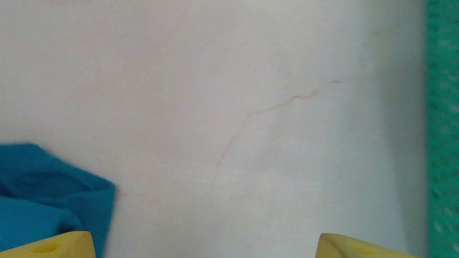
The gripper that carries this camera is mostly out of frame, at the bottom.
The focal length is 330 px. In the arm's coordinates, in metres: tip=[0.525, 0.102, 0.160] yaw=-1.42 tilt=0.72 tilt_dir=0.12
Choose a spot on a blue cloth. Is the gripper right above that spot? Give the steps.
Blue cloth: at (2, 179)
Where the gripper would land: (200, 230)
Gap right in the image ~ -0.145 m
Gap up in the image ~ 0.033 m
Image right, in the arm's axes = (cos(yaw), sin(yaw)) = (cos(-1.42), sin(-1.42)) = (0.150, -0.989)
Image up, in the arm's axes = (-sin(yaw), cos(yaw)) = (0.989, 0.150)
Move = gap right * image right + gap up * image up = -0.145 * (0.150, -0.989) + 0.033 * (0.989, 0.150) = (0.011, 0.148) m
Goal = tip + move = (0.525, 0.102) + (0.011, 0.148) = (0.536, 0.250) m
Length of the move = sqrt(0.011**2 + 0.148**2) = 0.148 m
Lined up (within 0.02 m)? 0.148 >= 0.02, so no
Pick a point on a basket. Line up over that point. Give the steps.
Basket: at (449, 80)
Where the gripper would land: (200, 230)
Gap right in the image ~ 0.168 m
Gap up in the image ~ 0.100 m
Image right, in the arm's axes = (cos(yaw), sin(yaw)) = (cos(-1.42), sin(-1.42)) = (0.150, -0.989)
Image up, in the arm's axes = (-sin(yaw), cos(yaw)) = (0.989, 0.150)
Move = gap right * image right + gap up * image up = 0.168 * (0.150, -0.989) + 0.100 * (0.989, 0.150) = (0.124, -0.151) m
Goal = tip + move = (0.525, 0.102) + (0.124, -0.151) = (0.649, -0.049) m
Length of the move = sqrt(0.124**2 + (-0.151)**2) = 0.195 m
Lined up to begin with (within 0.02 m)? 0.195 >= 0.02, so no
